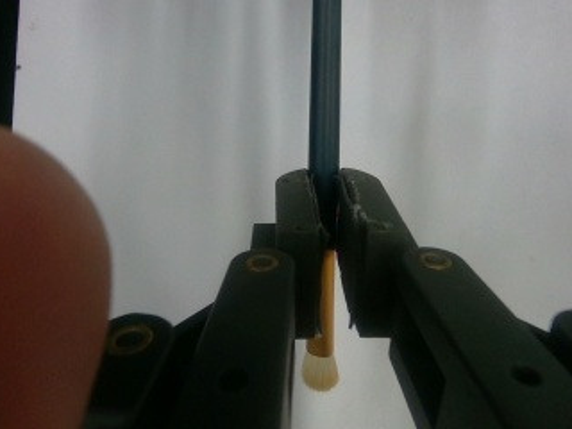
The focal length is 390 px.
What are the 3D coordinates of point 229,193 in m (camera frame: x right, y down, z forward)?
(-0.025, -0.009, 0.175)

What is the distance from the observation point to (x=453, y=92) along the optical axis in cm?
17.6

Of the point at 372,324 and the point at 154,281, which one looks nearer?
the point at 372,324

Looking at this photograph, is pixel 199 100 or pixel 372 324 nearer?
pixel 372 324

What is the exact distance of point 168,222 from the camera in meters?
0.174

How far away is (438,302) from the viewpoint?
2.46 inches

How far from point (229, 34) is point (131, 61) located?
47mm

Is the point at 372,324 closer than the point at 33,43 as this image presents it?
Yes

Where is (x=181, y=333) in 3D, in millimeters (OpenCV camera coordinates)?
(-17, 20, 65)

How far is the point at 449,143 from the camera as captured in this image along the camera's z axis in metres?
0.174

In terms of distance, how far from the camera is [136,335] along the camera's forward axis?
0.062 metres

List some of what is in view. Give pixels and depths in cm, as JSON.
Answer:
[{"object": "thin brush", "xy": [326, 99], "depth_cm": 10.1}]

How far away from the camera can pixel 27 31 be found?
0.600 feet

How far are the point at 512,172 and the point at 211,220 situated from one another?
0.449ft

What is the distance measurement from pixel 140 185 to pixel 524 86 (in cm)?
18.1

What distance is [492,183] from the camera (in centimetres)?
17.2

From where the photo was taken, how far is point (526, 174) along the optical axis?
0.172 metres

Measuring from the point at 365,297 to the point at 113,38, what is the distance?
0.563 feet
